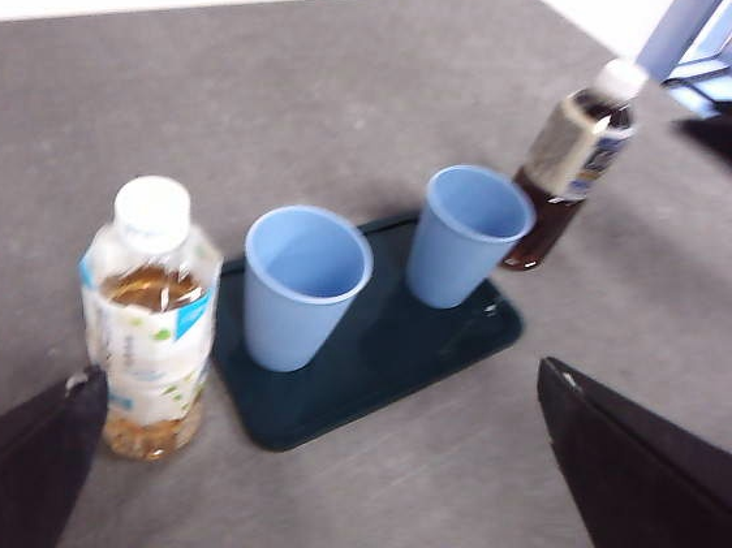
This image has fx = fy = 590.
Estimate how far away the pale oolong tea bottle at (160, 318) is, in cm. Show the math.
True size ≈ 6.2 cm
Opposite edges: (83, 309), (212, 325)
Size in the image = sqrt((212 - 83)^2 + (325 - 309)^2) = 130 px
Distance from the camera = focal length * true size / size in the image = 590 * 6.2 / 130 = 28.1 cm
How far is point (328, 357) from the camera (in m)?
0.47
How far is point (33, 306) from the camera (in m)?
0.44
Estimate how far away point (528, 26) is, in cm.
99.7
